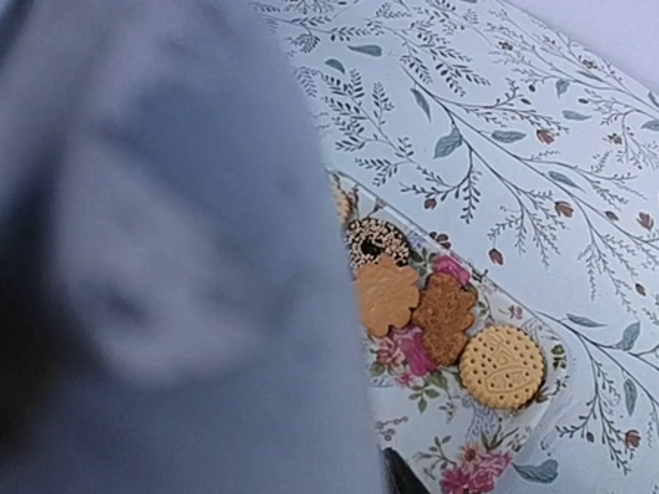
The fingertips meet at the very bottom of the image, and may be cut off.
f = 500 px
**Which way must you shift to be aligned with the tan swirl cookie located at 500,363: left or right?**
From what I can see, right.

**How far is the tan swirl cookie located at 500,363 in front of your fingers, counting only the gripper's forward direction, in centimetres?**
About 12.2cm, forward only.

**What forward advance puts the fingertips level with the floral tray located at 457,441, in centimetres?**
9.4cm along the approach axis.

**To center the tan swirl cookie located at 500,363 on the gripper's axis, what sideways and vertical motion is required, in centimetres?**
It's 12.0cm to the right and 8.5cm down in the gripper's frame.

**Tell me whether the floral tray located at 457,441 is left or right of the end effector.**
Should be right.

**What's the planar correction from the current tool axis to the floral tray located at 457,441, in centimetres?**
In the gripper's own frame, pointing the fingers straight at the floral tray located at 457,441 calls for a shift of 9.4cm to the right and 11.3cm down.

